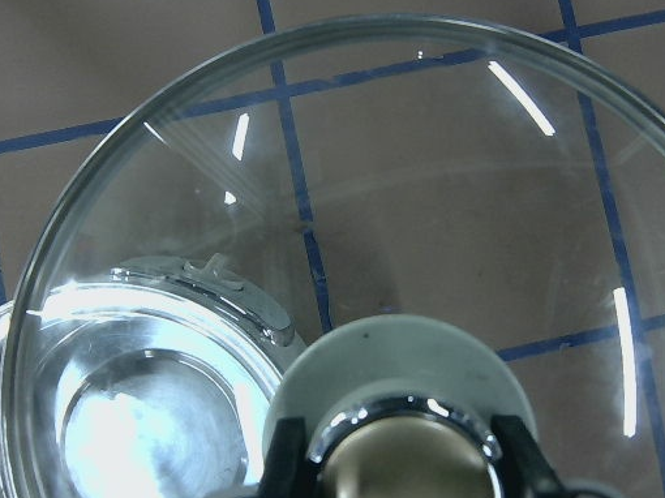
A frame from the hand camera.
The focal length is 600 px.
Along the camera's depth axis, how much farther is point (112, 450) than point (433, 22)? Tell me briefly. Something like 6.1 inches.
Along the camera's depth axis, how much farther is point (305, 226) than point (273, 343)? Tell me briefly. Something like 4.7 inches.
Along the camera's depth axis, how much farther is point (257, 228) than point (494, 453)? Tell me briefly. Something like 12.9 inches.
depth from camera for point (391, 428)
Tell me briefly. About 5.3 inches from the camera.
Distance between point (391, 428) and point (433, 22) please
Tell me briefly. It comes to 5.0 inches.
